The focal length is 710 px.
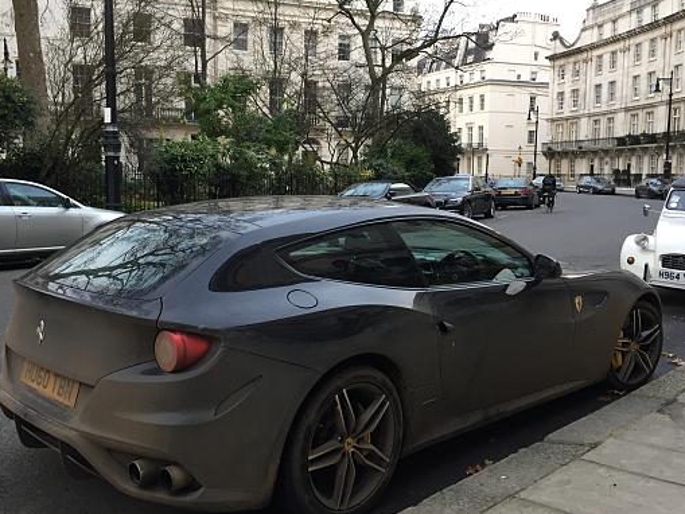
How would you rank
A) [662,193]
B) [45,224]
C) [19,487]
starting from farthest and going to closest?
[662,193]
[45,224]
[19,487]

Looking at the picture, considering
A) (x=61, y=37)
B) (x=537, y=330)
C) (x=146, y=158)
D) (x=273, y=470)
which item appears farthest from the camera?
(x=61, y=37)

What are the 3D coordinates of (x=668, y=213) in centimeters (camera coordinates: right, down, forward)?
(446, -60, 981)

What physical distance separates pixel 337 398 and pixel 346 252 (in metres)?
0.77

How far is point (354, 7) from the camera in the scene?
53.1 metres

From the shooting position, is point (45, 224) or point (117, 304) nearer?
point (117, 304)

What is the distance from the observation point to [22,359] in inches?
139

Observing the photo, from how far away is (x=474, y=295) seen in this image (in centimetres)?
400

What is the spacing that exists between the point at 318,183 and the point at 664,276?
61.3 feet

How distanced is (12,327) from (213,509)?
1.51m

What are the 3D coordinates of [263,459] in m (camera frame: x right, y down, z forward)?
(-0.34, 0.85, 2.99)

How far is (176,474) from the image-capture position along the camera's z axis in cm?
287

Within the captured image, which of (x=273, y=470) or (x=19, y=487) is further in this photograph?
(x=19, y=487)

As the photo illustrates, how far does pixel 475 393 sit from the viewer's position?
400 cm

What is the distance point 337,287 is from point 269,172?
2106cm

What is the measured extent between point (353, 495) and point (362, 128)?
3152 cm

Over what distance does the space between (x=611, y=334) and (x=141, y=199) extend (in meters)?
18.2

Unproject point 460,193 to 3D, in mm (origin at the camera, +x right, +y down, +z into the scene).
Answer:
(4318, -2335, 25951)

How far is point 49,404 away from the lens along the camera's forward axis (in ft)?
10.7

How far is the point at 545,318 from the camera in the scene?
14.5 feet

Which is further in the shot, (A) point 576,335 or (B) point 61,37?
(B) point 61,37

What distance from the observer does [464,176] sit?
90.2 feet

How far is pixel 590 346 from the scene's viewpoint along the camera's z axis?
4.84 metres
